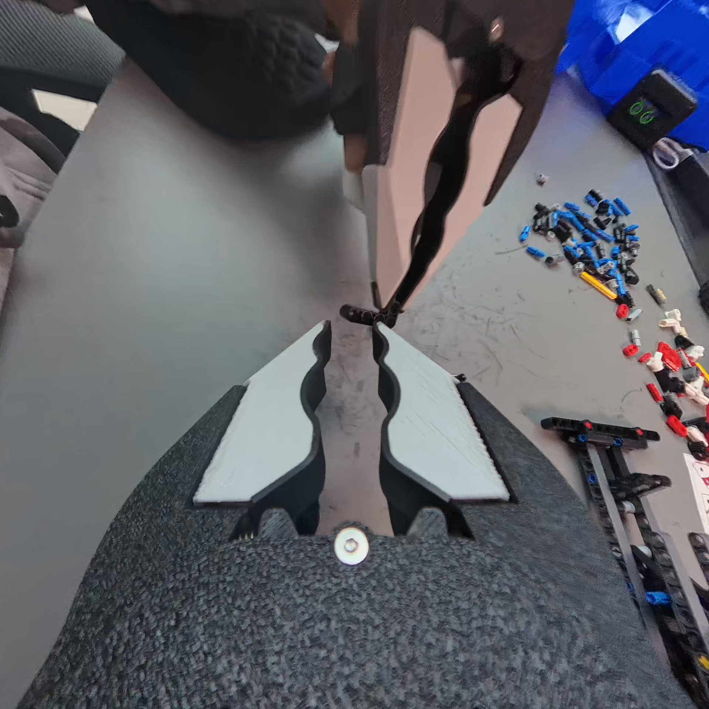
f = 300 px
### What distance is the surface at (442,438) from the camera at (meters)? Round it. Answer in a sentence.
The surface at (442,438) sits 0.08 m from the camera.

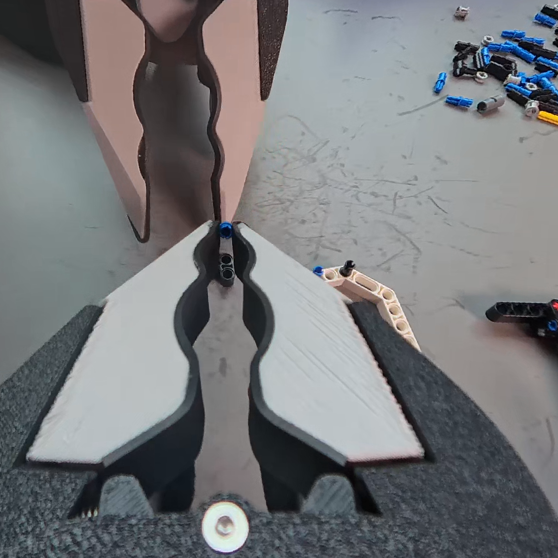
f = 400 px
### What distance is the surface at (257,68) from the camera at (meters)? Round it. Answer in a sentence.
The surface at (257,68) sits 0.17 m from the camera.

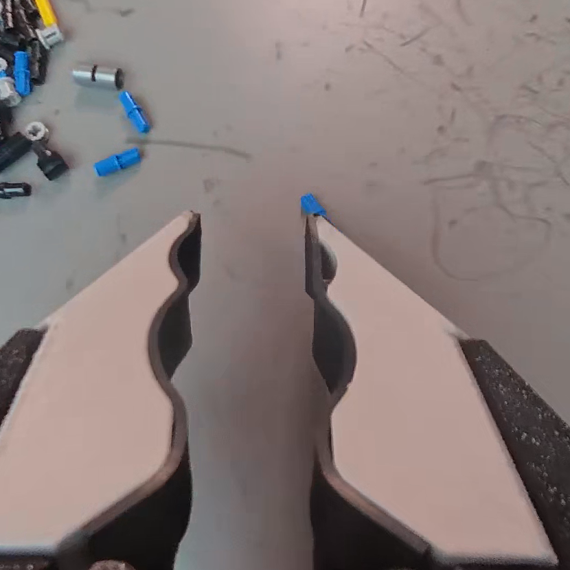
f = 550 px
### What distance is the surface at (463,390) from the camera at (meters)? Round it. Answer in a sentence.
The surface at (463,390) sits 0.09 m from the camera.

